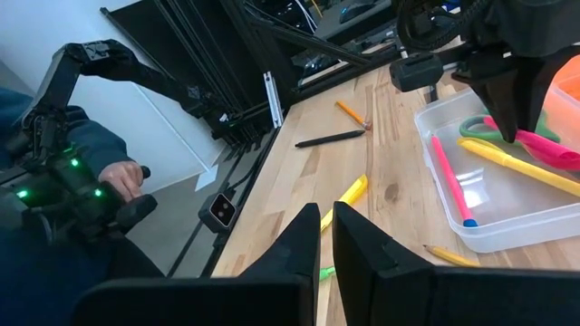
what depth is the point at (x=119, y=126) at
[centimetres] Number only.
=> 319.6
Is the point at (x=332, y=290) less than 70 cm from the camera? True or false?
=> true
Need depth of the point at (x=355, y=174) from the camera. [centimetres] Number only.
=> 41.2
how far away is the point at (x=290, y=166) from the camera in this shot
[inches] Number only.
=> 20.9
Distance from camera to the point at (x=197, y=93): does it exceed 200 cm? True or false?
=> false
